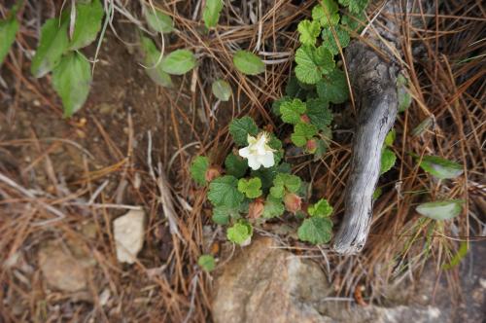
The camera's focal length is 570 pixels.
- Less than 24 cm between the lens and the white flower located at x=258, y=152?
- no
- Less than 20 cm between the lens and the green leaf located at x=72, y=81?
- no
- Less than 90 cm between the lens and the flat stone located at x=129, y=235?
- yes
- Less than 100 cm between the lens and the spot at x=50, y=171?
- yes
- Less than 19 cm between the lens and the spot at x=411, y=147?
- no
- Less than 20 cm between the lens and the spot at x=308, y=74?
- no
